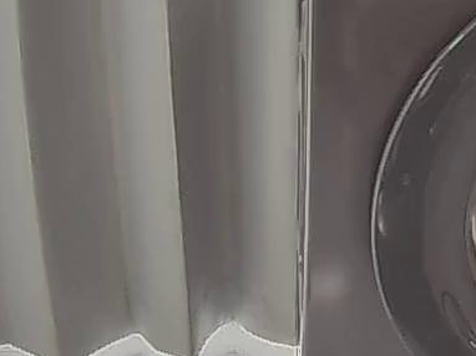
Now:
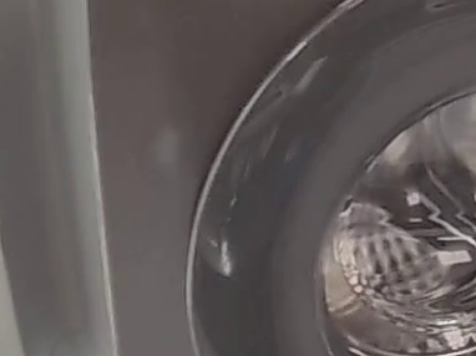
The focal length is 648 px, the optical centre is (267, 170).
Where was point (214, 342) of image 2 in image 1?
[387, 253]
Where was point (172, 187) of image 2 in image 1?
[363, 131]
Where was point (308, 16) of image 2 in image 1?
[473, 8]
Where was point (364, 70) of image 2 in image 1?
out of view
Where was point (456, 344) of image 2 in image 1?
out of view
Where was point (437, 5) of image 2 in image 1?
out of view
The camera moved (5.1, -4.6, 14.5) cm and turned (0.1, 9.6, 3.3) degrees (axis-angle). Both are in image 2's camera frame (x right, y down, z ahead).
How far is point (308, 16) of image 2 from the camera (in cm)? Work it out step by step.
In image 1: (473, 8)
Lens distortion: too large to triangulate
Depth by eye ~ 40.5 cm
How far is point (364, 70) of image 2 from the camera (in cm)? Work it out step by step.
In image 1: out of view, so can't triangulate
Depth by eye ~ 38.9 cm
